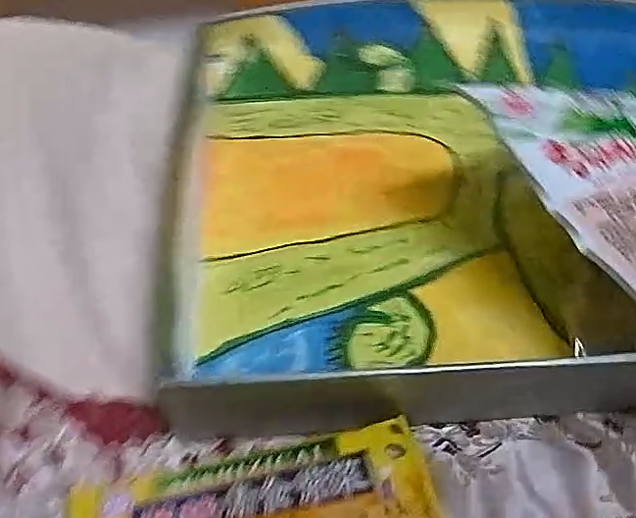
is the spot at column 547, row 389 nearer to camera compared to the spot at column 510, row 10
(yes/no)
Yes

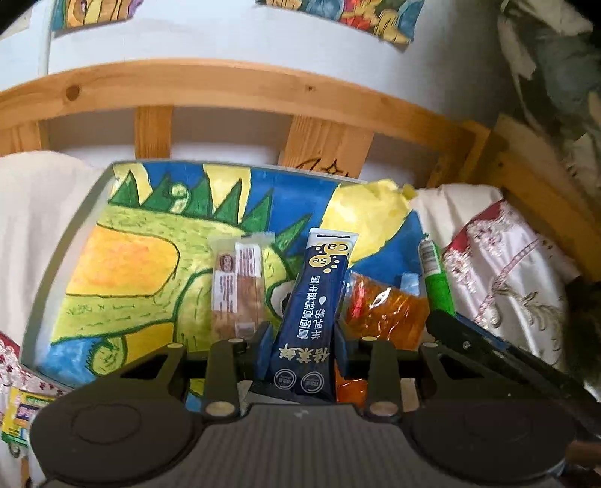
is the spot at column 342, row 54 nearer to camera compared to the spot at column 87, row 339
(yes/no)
No

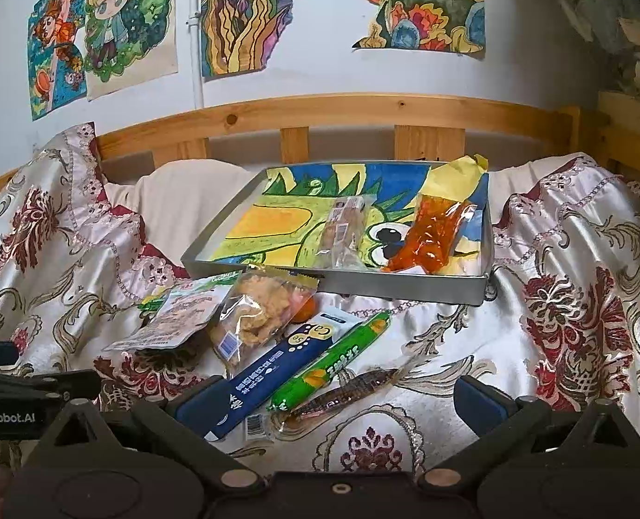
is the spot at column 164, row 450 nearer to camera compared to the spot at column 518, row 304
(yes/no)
Yes

